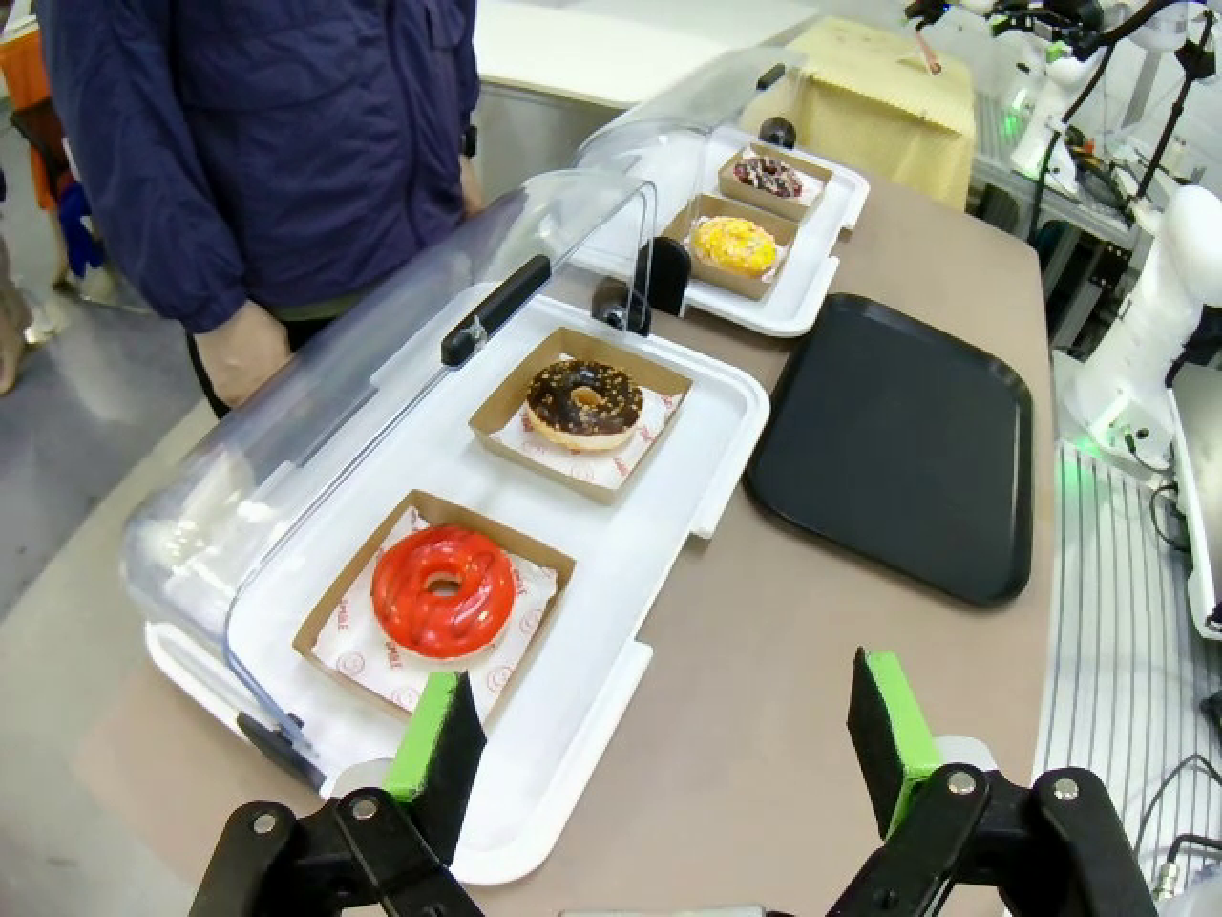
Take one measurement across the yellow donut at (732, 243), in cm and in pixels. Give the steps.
True span ≈ 9.6 cm
Edges: (695, 229), (776, 258)
Span in pixels = √((776 − 695)² + (258 − 229)²) = 86 px
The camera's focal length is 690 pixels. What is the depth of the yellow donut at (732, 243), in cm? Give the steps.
Distance = focal length × true span ÷ span in pixels = 690 × 9.6 ÷ 86 = 77.0 cm
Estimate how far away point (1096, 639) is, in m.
0.63
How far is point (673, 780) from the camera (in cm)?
39.4
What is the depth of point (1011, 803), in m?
0.09
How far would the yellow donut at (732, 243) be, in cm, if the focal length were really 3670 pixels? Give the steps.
Distance = focal length × true span ÷ span in pixels = 3670 × 9.6 ÷ 86 = 409.7 cm
